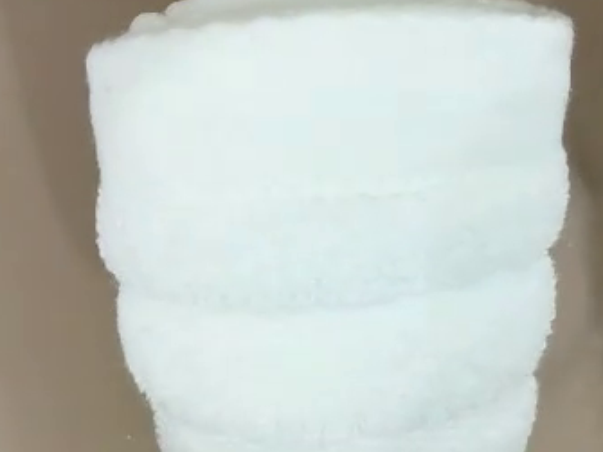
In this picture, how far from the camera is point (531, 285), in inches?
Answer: 3.3 inches.
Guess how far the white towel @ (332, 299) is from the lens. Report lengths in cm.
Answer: 7.5 centimetres.
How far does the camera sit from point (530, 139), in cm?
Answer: 7.6 centimetres.
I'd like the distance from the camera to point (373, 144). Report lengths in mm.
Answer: 70 millimetres.
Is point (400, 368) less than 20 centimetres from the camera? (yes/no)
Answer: Yes.
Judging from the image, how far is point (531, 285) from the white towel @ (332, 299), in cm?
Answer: 2.8 centimetres.
